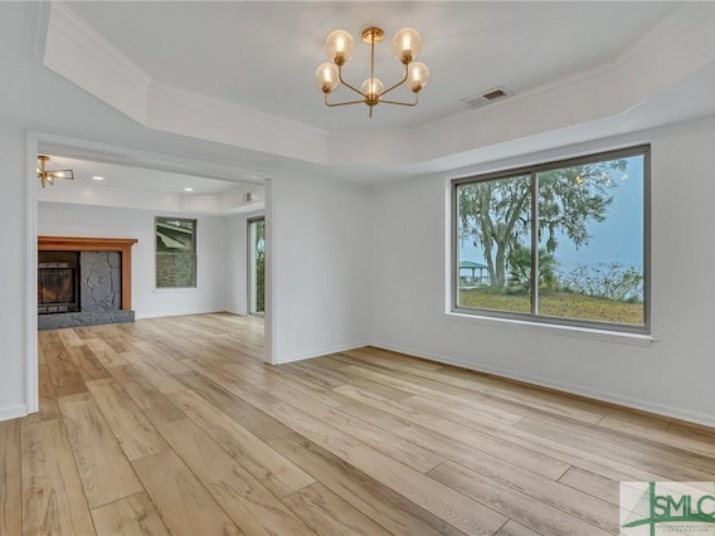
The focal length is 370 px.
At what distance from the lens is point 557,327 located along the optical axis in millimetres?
3738

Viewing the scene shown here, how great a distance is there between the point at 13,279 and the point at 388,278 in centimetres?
407

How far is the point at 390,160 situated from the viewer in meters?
4.26

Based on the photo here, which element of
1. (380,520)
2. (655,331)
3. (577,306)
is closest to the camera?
(380,520)

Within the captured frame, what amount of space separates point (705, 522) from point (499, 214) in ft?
10.3

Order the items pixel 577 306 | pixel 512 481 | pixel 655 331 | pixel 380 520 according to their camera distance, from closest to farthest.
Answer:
pixel 380 520 → pixel 512 481 → pixel 655 331 → pixel 577 306

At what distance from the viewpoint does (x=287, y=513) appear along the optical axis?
1.85 metres

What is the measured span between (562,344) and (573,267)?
776 mm

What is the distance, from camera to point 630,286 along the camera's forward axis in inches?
136

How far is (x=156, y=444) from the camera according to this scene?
8.23 feet

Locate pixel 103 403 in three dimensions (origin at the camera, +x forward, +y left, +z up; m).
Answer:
(3.21, 2.24, -1.19)

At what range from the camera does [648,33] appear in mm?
2447

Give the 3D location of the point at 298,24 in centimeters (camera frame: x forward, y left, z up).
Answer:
(231, 37, 152)

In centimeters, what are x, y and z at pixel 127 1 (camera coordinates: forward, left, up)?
(203, 128, 148)

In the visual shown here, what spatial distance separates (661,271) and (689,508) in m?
1.88

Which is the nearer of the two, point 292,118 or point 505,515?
point 505,515

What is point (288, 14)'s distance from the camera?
2213mm

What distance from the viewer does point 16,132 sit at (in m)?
2.94

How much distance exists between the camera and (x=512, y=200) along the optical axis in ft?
14.1

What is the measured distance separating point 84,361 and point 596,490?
5283mm

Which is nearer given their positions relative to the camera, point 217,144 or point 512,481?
point 512,481

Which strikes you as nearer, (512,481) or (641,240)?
(512,481)

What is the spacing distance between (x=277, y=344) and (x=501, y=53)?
12.2ft
